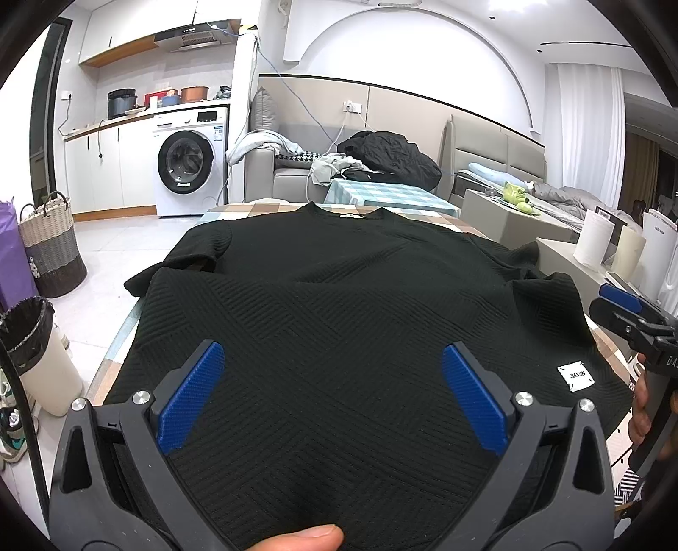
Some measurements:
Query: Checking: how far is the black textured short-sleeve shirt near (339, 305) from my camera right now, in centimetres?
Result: 30.0 cm.
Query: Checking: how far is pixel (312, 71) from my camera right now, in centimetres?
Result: 227.6 cm.
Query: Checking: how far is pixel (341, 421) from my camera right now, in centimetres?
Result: 17.7 cm.
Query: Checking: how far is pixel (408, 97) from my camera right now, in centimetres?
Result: 251.7 cm.
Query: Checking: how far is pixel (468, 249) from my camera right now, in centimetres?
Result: 57.4 cm.
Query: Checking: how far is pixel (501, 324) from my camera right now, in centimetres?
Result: 30.4 cm.
